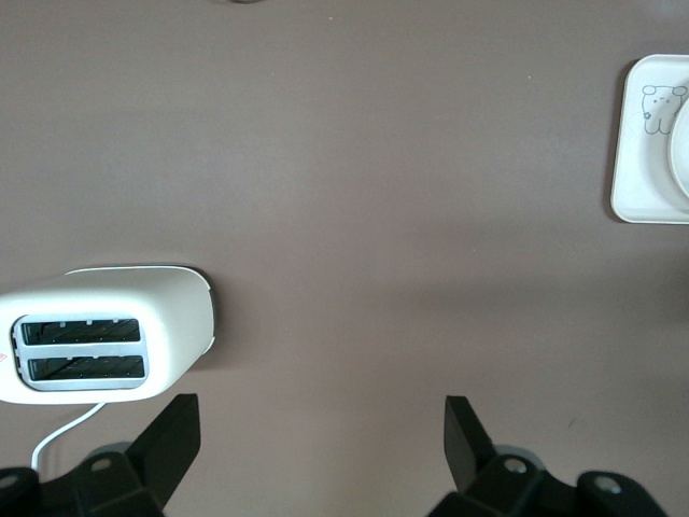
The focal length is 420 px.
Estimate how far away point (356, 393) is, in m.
0.61
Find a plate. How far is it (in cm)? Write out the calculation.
Location: (647, 193)
Endpoints: (650, 56), (650, 222)
Span in pixels = 222 - 56 = 166 px
Actual span ~ 21.9 cm
Distance from the camera = focal length * actual span / span in pixels = 420 * 21.9 / 166 = 55.4 cm
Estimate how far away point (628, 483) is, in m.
0.10
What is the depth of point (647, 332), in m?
0.60
